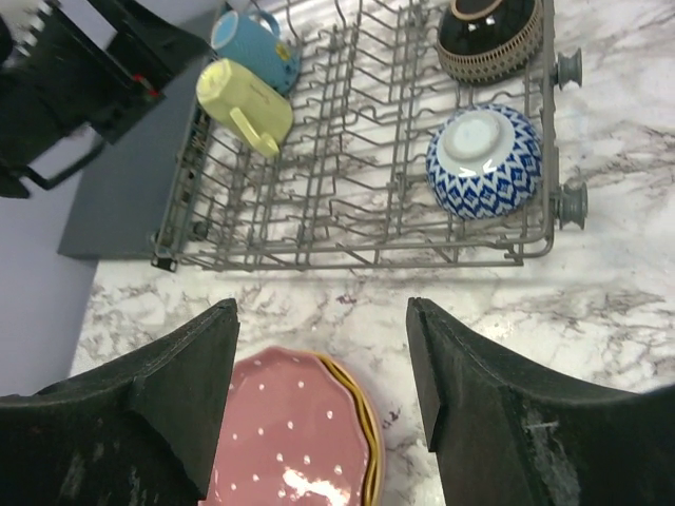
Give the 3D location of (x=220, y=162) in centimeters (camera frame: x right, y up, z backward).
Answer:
(-18.5, 14.4, -63.8)

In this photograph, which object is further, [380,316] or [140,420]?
[380,316]

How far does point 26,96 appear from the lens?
0.278 m

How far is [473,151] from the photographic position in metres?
0.368

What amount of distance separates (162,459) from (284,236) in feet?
1.489

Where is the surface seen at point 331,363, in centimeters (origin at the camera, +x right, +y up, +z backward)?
(-0.9, -10.4, -40.1)

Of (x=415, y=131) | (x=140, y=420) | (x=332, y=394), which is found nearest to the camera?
(x=140, y=420)

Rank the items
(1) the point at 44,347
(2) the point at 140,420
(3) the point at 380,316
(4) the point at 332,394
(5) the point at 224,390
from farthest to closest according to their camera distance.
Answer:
(1) the point at 44,347
(3) the point at 380,316
(4) the point at 332,394
(5) the point at 224,390
(2) the point at 140,420

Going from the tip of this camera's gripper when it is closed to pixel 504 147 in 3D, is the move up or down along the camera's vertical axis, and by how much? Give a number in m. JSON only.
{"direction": "up", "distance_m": 0.115}

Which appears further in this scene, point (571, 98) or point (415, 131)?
point (415, 131)

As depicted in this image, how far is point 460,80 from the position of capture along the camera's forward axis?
457mm

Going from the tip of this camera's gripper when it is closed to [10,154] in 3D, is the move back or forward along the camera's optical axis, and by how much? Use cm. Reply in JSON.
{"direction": "forward", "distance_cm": 12.2}

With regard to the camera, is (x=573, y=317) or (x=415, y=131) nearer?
(x=573, y=317)

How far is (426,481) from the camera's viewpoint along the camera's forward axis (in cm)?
36.9

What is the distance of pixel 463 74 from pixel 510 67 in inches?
1.88

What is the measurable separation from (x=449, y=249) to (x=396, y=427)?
183 mm

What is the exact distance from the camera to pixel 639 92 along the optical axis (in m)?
0.373

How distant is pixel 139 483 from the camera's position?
0.078m

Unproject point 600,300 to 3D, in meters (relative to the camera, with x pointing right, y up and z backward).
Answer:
(0.217, -0.038, -0.342)

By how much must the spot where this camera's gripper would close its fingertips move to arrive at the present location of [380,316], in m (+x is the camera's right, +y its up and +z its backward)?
(0.048, -0.045, -0.289)

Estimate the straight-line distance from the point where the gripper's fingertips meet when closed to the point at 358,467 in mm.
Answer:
259

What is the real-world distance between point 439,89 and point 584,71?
148 millimetres

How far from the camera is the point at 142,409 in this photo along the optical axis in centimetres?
7.9

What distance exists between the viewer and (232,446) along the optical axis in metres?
0.424

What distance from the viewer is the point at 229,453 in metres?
0.423

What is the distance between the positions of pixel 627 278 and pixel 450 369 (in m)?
0.318

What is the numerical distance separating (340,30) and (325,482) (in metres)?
0.578
